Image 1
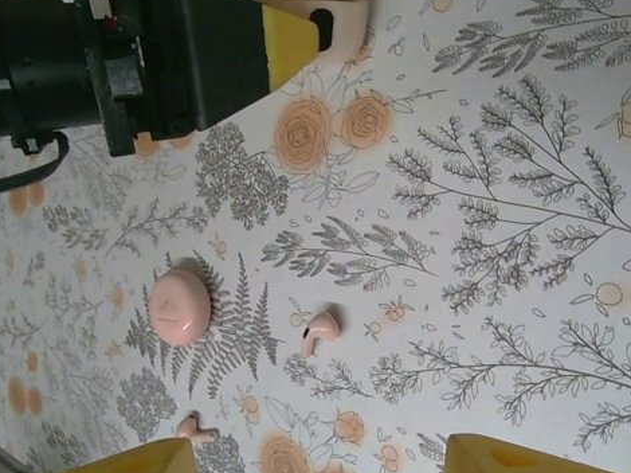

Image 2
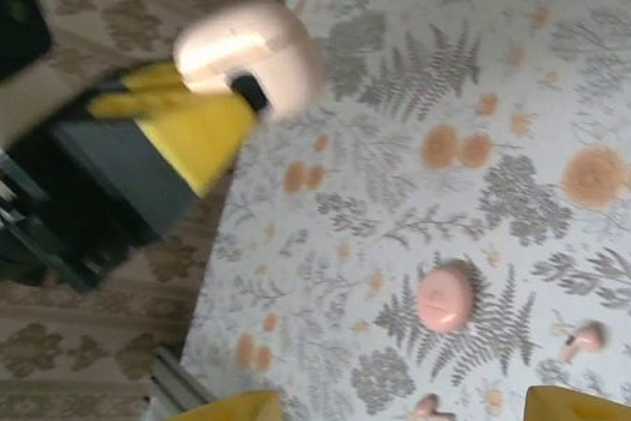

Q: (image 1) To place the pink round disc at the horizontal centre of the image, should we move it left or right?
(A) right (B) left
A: (A)
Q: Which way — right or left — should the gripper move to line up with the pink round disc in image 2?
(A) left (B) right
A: (B)
